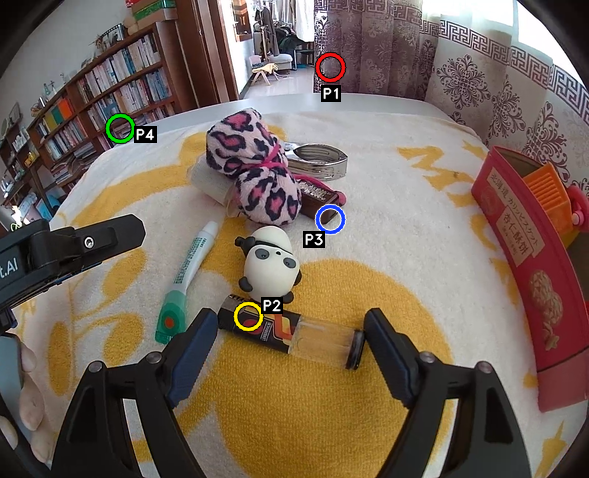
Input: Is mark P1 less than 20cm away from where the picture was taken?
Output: No
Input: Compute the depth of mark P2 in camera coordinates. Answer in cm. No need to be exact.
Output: 12
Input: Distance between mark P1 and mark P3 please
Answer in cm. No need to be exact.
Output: 52
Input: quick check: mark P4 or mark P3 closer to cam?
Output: mark P3
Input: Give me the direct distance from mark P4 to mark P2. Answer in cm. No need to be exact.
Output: 169
